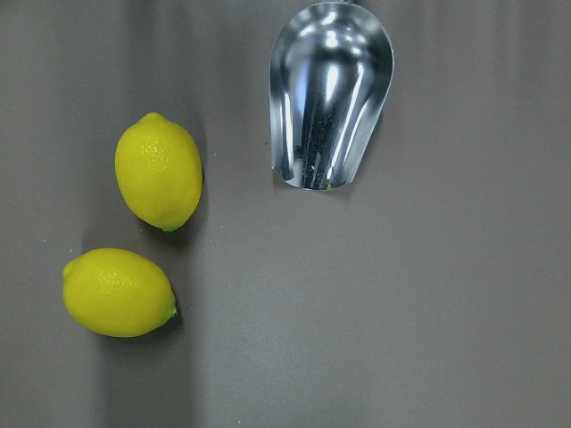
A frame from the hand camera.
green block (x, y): not visible
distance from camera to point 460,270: 37.9 cm
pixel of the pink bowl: not in the image
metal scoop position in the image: 330,97
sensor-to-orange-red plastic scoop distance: orange-red plastic scoop not found
